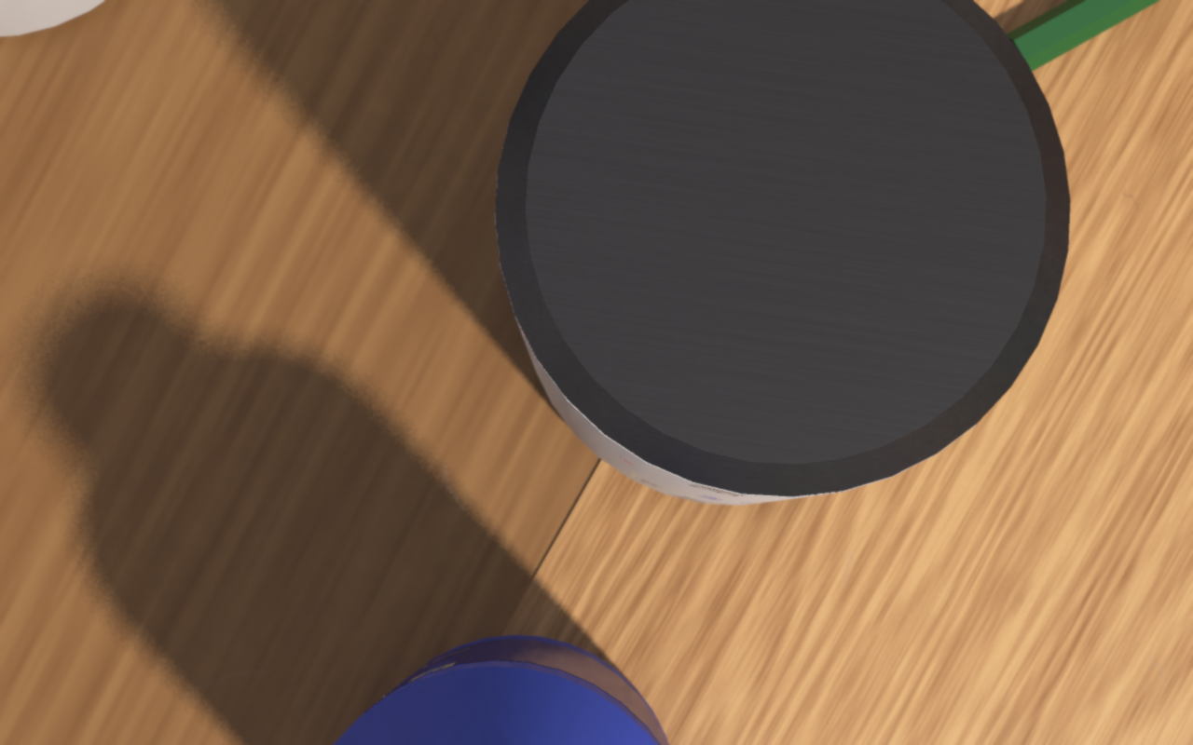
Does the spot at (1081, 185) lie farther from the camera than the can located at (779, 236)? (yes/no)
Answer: yes
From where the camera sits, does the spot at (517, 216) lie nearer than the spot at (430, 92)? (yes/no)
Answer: yes
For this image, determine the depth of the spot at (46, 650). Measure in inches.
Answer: The depth is 14.6 inches.
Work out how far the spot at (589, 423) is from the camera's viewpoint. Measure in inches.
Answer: That's 10.7 inches.
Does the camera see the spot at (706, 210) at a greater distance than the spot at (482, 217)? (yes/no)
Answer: no
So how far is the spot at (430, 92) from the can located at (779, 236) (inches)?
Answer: About 5.1 inches apart.
